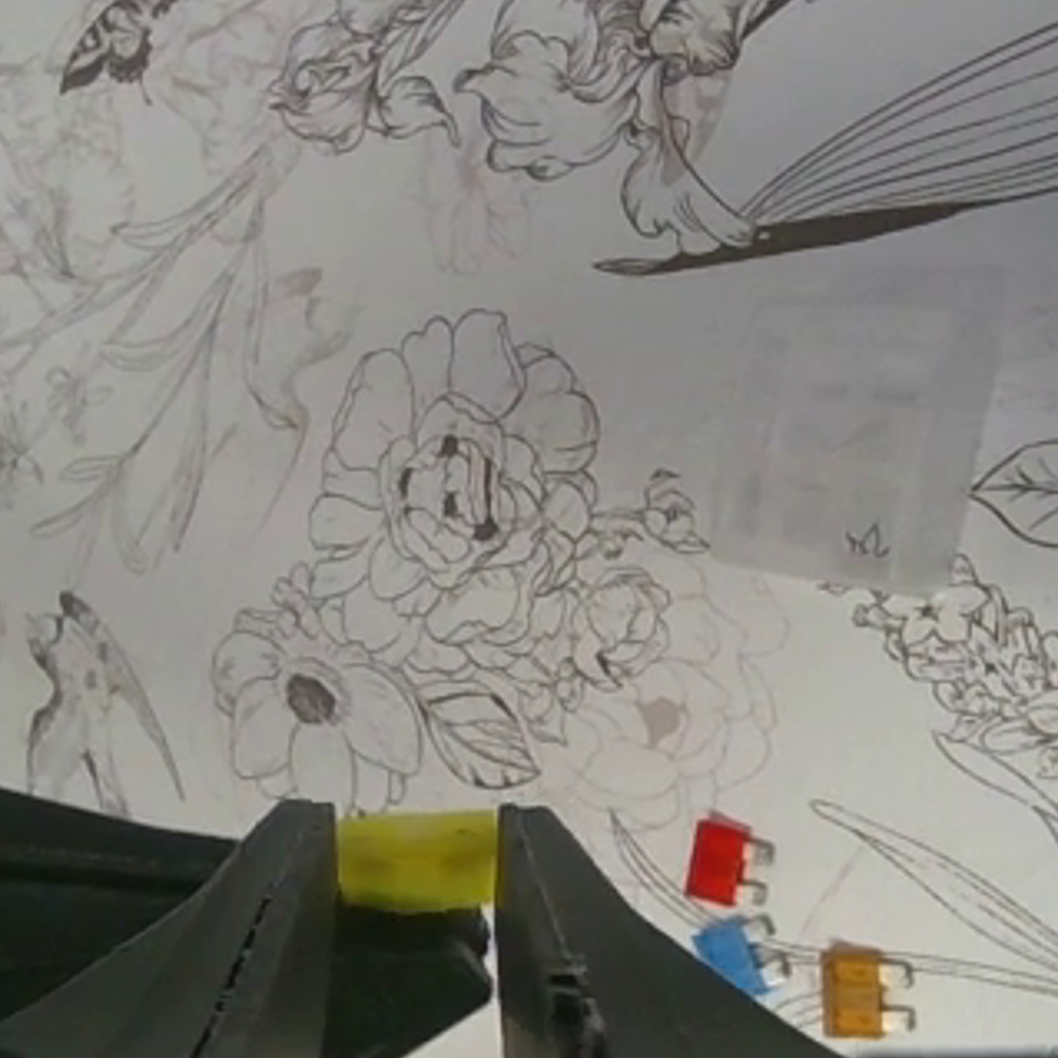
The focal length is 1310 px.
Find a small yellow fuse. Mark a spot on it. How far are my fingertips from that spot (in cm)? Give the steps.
Where the fingertips would meet: pixel (378, 835), depth: about 14.9 cm
Small yellow fuse: pixel (412, 857), depth: about 15.1 cm
Ahead = object depth - fingertip depth = 15.1 - 14.9 = 0.2 cm
Right of the fingertips: about 0.4 cm
Down from the fingertips: about 0.3 cm
Straight-line distance = sqrt(ahead^2 + right^2 + down^2) = sqrt(0.2^2 + 0.4^2 + 0.3^2) = 0.5 cm
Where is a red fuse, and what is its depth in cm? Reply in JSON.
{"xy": [718, 850], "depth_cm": 31.1}
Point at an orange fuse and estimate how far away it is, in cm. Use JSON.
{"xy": [857, 993], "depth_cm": 28.7}
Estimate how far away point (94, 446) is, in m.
0.502
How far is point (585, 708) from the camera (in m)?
0.343
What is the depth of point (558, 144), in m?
0.353
